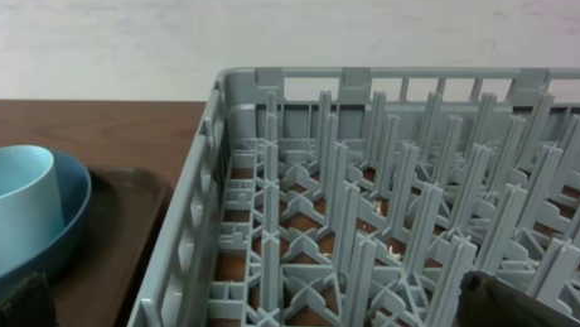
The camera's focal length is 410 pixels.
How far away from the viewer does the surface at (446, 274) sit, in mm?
I'd estimate 258 millimeters.
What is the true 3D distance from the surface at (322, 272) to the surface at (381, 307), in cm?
~4.9 centimeters
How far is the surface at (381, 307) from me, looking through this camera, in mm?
The camera is 300 millimeters from the surface at (381, 307).
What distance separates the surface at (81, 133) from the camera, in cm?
Approximately 51.7 centimeters.
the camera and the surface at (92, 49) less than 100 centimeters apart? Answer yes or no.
Yes.
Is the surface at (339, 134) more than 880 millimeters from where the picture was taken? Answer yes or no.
No.
